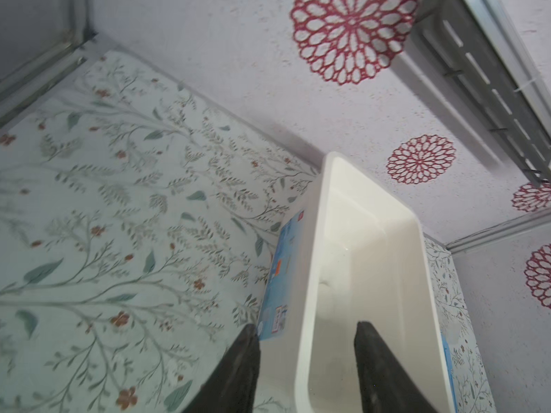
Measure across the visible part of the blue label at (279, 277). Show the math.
True size ≈ 17.7 cm
Endpoints: (269, 338), (289, 220)
Apparent size = sqrt((289 - 269)^2 + (338 - 220)^2) = 120 px
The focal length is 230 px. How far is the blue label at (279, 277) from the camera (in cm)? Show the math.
Distance = focal length * true size / apparent size = 230 * 17.7 / 120 = 33.9 cm
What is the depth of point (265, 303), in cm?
34.5
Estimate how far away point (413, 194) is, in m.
0.738
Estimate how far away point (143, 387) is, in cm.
25.9
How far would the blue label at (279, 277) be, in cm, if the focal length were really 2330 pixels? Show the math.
Distance = focal length * true size / apparent size = 2330 * 17.7 / 120 = 343.7 cm
